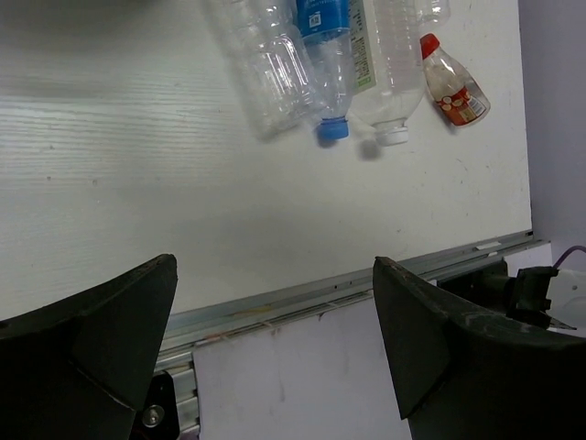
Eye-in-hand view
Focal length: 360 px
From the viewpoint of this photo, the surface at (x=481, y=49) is 63 centimetres away.
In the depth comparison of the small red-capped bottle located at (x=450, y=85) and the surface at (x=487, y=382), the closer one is the surface at (x=487, y=382).
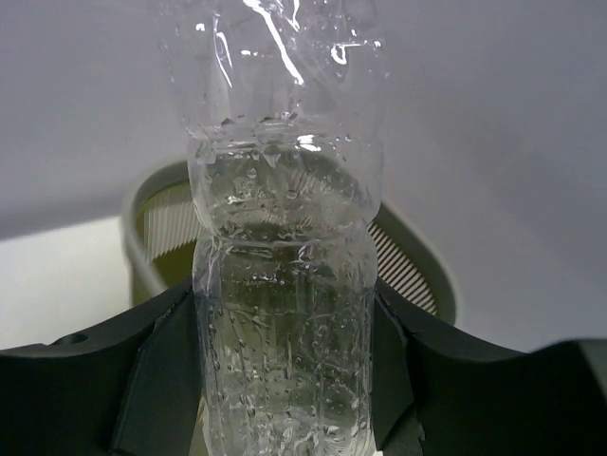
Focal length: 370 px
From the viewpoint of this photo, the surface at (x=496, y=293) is 51 centimetres away.
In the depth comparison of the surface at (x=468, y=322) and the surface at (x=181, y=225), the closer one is the surface at (x=181, y=225).
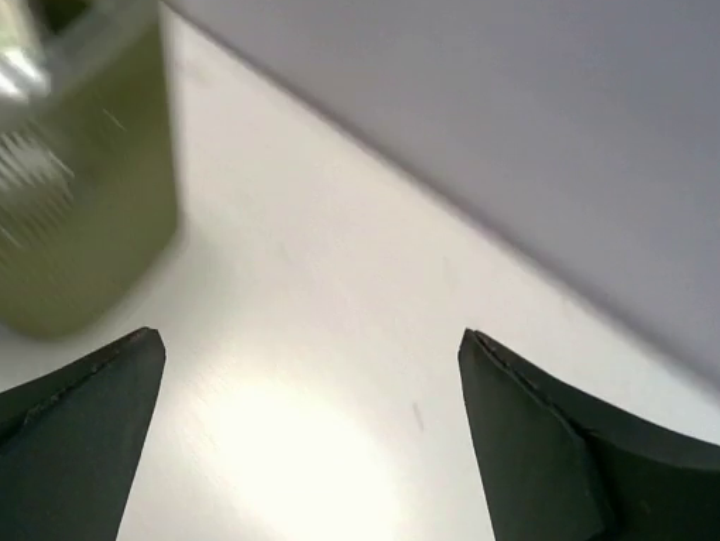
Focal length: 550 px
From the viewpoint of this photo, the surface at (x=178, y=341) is 51 centimetres away.
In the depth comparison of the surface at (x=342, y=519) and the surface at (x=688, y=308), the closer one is the surface at (x=342, y=519).
